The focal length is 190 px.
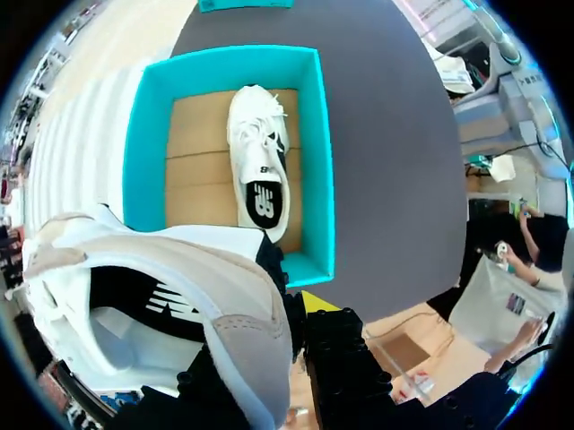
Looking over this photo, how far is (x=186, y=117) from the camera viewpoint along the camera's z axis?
1.051ft

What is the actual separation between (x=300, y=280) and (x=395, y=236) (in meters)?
0.310

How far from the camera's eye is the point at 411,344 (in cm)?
125.7

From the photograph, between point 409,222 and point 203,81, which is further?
point 409,222

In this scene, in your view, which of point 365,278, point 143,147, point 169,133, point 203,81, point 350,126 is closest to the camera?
point 143,147

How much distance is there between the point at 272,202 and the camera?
320 mm

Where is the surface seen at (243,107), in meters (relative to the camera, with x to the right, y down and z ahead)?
(-0.069, -0.185, 0.270)

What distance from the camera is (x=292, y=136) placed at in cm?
35.6

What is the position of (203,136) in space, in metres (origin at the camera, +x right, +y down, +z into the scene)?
(-0.165, -0.167, 0.331)

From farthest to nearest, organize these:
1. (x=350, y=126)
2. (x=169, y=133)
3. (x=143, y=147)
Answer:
(x=350, y=126)
(x=169, y=133)
(x=143, y=147)

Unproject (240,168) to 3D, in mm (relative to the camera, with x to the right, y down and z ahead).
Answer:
(-62, -70, 252)

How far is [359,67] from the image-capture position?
0.366 meters

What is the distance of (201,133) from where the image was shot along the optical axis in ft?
1.080

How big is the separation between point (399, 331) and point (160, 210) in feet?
6.952

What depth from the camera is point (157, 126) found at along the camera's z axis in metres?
0.268

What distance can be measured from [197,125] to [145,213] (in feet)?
0.668

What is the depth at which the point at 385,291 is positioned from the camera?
0.430 meters

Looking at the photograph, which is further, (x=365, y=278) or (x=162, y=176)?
(x=365, y=278)

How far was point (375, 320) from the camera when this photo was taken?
1.430 ft

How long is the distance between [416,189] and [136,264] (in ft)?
1.831

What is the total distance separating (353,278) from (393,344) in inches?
67.99

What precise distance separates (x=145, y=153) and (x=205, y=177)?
13.0cm

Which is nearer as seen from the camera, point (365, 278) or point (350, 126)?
point (350, 126)
